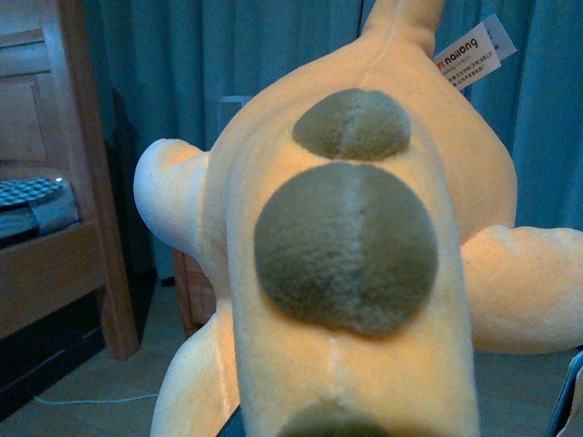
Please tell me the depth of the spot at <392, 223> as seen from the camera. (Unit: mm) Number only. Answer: 62
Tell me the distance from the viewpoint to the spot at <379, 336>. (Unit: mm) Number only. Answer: 63
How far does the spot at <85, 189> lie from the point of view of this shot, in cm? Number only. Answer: 81.1
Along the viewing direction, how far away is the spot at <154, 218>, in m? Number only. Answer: 0.137
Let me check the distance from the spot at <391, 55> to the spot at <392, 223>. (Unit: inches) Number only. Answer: 4.0
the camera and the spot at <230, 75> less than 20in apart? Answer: no
